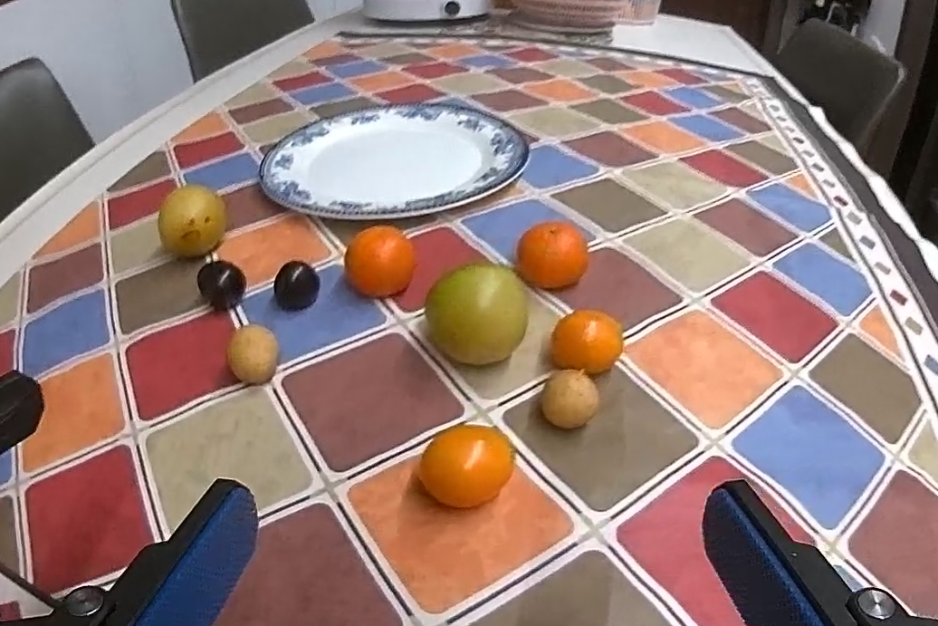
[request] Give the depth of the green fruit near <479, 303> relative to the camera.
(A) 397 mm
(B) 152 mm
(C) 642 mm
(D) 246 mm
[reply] (D)
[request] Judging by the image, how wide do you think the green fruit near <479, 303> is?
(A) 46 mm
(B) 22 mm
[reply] (A)
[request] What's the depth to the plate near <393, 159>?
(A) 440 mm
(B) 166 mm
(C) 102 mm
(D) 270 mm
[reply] (A)
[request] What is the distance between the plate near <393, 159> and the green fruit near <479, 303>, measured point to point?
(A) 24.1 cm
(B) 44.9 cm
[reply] (A)
